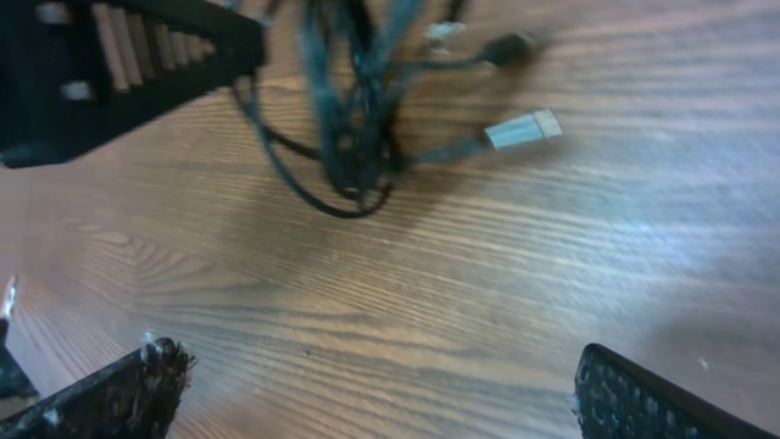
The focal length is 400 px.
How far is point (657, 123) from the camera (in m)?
0.17
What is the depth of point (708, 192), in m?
0.15
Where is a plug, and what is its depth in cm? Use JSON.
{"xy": [510, 49], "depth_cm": 20.9}
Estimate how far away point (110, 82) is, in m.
0.12
